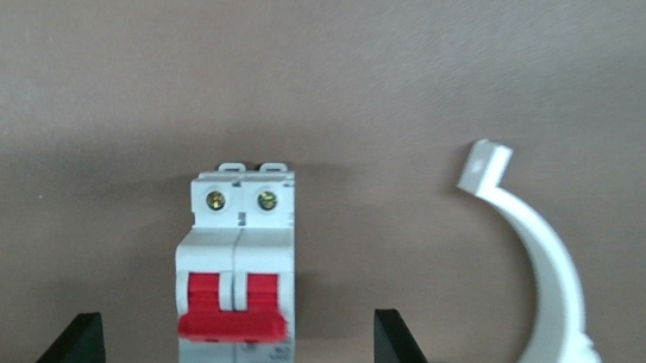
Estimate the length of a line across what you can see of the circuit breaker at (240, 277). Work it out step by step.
Real size ≈ 3.6 cm
Endpoints: (176, 277), (294, 277)
Apparent size = 294 - 176 = 118 px
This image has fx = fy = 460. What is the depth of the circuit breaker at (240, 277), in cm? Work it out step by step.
Distance = focal length × real size / apparent size = 460 × 3.6 / 118 = 14.0 cm
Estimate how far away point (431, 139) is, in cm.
19.3
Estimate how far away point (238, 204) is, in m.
0.160
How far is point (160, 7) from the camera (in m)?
0.195
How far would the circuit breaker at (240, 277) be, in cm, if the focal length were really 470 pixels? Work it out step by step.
Distance = focal length × real size / apparent size = 470 × 3.6 / 118 = 14.3 cm
